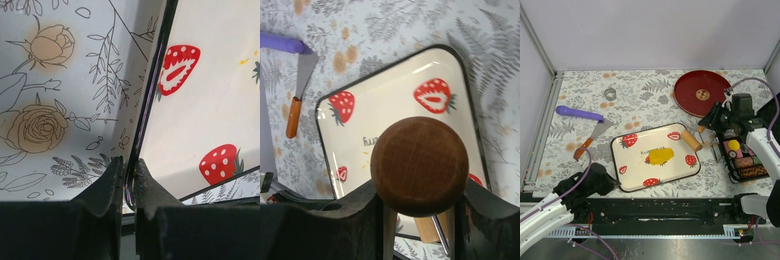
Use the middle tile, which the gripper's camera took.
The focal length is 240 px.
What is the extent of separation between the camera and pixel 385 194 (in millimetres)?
81

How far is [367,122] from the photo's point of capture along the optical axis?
419mm

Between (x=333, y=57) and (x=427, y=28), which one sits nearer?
(x=427, y=28)

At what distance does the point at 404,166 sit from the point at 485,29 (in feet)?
0.769

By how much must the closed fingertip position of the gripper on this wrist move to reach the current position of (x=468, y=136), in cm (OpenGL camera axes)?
(7.8, 1.2, -13.5)

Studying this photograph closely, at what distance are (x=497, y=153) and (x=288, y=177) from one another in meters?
0.632

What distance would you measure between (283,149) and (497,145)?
2.035 ft

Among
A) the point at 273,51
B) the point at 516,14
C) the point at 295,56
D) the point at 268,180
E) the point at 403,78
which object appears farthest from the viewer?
the point at 273,51

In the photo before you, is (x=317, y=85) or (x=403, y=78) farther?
(x=317, y=85)

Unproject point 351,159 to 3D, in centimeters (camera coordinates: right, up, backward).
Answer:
(-7.4, -5.8, -47.4)

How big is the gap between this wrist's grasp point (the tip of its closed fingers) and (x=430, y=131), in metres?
0.071

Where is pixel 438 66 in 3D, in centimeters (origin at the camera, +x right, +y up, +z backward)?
(6.4, 8.2, -29.8)

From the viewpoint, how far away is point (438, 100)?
306 mm

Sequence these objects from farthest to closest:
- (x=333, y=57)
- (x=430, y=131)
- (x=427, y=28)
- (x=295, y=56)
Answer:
(x=295, y=56) > (x=333, y=57) > (x=427, y=28) > (x=430, y=131)

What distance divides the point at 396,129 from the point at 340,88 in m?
0.371

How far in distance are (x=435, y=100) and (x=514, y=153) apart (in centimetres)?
12.1

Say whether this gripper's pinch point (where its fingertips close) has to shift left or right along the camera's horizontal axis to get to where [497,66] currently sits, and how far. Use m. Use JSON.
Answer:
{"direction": "right", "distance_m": 0.098}

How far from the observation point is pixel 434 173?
0.256ft

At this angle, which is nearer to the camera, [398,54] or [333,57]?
[398,54]

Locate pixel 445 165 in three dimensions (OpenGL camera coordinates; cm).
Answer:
(1.9, -1.2, -7.8)

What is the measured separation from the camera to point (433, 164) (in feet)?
0.257

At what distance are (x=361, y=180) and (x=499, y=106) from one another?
30.0cm

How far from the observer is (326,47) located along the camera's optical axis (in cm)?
47.6

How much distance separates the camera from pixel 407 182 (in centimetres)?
7.9

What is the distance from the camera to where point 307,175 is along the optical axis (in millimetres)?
631

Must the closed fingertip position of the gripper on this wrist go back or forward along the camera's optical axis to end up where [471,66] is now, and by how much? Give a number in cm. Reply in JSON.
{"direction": "forward", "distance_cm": 12.0}

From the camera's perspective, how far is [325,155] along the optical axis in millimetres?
538
